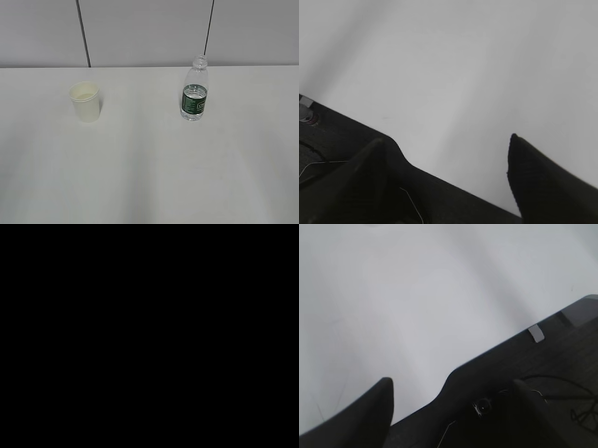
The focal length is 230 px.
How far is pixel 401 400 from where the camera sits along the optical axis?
0.340 metres

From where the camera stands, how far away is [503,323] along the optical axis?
40.4cm

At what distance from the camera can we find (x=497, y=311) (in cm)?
41.1

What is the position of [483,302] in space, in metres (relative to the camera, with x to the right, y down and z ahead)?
(0.063, -0.046, 0.413)

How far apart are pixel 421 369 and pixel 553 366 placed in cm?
104.6

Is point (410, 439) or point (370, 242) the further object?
point (410, 439)

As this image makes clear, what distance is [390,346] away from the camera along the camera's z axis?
1.203ft

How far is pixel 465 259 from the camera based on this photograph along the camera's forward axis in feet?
1.448

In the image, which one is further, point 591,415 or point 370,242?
point 591,415

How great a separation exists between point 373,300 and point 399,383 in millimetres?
148

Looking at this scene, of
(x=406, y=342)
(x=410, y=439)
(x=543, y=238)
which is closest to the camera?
(x=406, y=342)

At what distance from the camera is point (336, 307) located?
1.245 feet

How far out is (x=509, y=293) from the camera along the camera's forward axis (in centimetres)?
42.6

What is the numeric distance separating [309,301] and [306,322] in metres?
0.037

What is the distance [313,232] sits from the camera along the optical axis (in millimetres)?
425

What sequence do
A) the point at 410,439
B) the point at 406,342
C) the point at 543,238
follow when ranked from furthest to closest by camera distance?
the point at 410,439
the point at 543,238
the point at 406,342

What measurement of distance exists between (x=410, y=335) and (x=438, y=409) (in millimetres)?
766

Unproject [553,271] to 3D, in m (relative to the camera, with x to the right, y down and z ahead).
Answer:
(0.207, -0.111, 0.455)

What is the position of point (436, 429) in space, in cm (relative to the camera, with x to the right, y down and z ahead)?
(-5.2, 44.7, 101.5)

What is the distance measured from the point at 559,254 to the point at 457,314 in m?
0.255

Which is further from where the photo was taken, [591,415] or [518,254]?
[591,415]

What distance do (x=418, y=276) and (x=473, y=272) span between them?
4.08 inches

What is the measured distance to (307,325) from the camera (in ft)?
1.193
